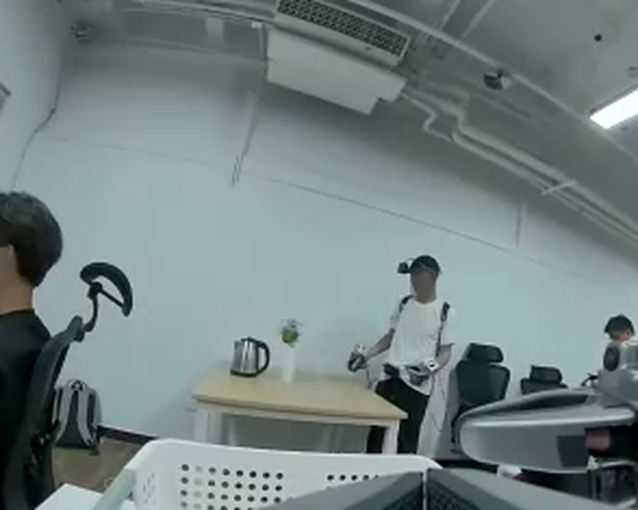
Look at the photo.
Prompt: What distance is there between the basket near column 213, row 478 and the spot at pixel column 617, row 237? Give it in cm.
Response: Approximately 487.1 centimeters.

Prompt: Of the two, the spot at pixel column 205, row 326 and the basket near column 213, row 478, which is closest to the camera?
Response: It looks like the basket near column 213, row 478 is nearer.

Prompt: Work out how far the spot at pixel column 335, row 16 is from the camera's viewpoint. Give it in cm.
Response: About 200.6 centimeters from the camera.

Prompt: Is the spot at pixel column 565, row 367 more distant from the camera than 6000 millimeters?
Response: no

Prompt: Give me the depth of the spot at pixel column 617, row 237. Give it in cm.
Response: The camera is 313.7 centimeters from the spot at pixel column 617, row 237.

